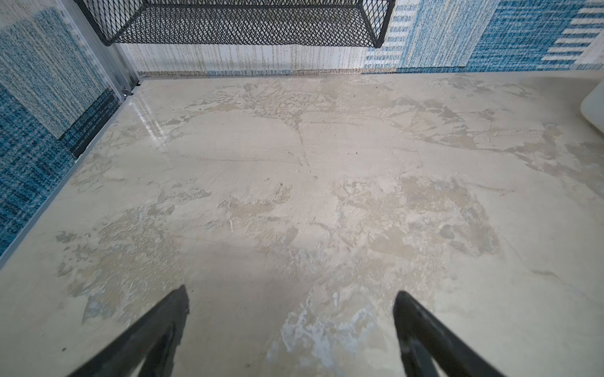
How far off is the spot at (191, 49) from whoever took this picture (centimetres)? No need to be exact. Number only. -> 37
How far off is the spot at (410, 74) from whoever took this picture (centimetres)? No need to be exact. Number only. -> 36
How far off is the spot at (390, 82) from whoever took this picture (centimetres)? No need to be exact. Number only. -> 35
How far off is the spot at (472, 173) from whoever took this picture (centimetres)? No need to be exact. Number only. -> 23
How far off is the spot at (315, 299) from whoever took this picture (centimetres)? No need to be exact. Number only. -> 16
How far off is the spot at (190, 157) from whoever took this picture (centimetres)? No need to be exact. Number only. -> 25
